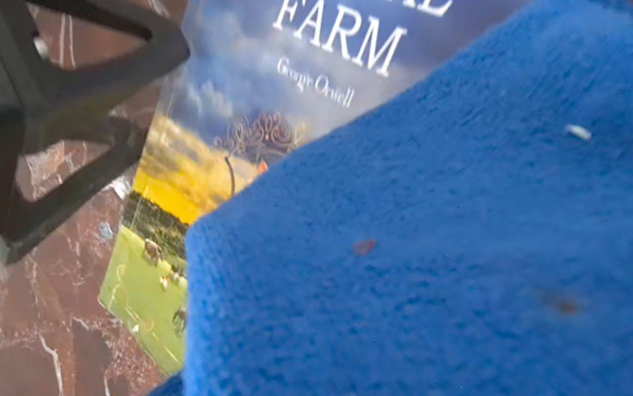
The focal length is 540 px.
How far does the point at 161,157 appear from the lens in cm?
23.7

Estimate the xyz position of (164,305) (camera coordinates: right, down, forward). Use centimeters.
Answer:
(-6.6, 4.4, 23.0)

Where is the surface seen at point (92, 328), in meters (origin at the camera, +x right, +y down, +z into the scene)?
(-0.123, 0.067, 0.289)

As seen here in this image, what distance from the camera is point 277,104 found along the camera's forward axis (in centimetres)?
20.1

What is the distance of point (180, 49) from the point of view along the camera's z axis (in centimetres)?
20.7

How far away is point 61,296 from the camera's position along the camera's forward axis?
30.9 cm

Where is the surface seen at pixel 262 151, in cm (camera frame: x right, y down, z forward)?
(-2.0, -1.4, 20.3)

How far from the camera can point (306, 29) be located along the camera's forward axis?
0.20 meters

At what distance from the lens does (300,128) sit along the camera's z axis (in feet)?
0.64

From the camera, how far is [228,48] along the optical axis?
218 millimetres

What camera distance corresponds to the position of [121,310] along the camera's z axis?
0.825 feet

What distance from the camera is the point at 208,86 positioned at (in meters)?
0.22

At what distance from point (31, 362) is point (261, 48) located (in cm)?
24.4
